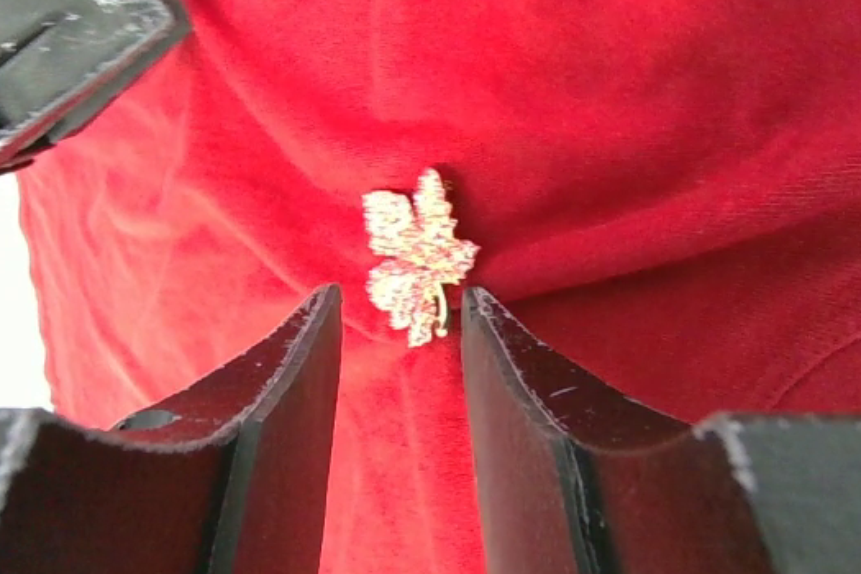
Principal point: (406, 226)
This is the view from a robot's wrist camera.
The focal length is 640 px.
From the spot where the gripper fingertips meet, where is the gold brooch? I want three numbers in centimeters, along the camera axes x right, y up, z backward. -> (0.2, 1.5, -0.9)
